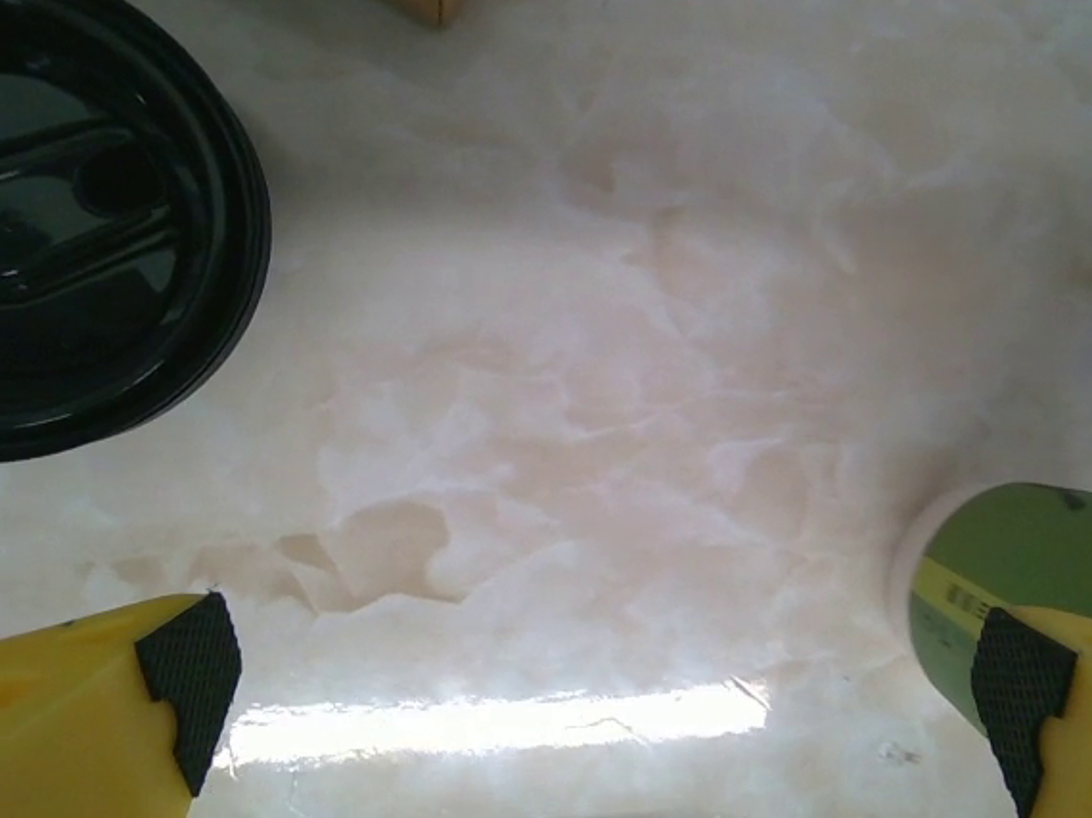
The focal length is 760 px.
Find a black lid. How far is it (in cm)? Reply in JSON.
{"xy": [135, 194], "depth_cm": 15.1}
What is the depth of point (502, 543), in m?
0.191
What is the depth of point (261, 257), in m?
0.150
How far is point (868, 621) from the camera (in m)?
0.215
